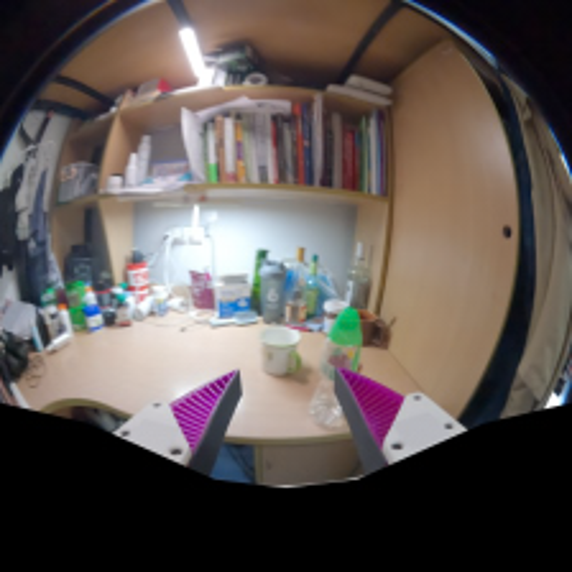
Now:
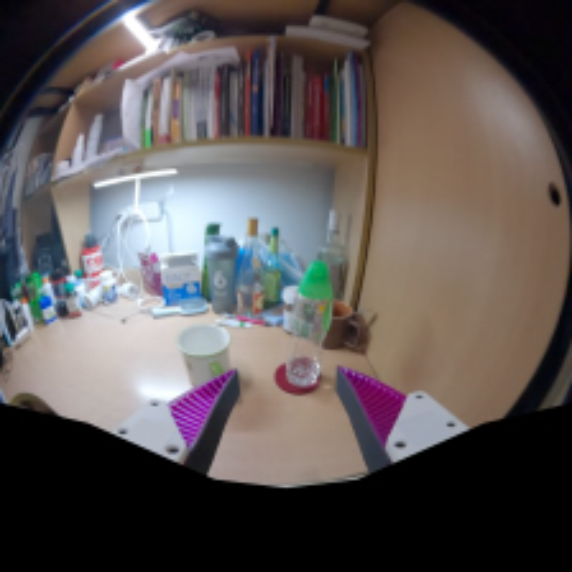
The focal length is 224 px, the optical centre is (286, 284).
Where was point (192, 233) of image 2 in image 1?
[238, 255]
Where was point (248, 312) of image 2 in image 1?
[295, 322]
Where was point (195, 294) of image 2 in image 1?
[246, 308]
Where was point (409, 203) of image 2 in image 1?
[417, 239]
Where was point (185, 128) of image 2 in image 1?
[248, 170]
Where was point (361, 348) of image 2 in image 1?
[384, 345]
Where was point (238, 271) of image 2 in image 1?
[287, 289]
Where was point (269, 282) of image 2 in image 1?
[308, 298]
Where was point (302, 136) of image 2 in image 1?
[341, 187]
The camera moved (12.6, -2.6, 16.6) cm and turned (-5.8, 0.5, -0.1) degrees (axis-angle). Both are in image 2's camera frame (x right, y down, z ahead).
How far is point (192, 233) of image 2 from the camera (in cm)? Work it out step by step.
Match in image 1: (238, 255)
Lens distortion: too large to triangulate
Depth ≈ 80.7 cm
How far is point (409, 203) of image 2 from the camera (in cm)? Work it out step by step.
Match in image 1: (417, 239)
Lens distortion: too large to triangulate
Depth ≈ 33.4 cm
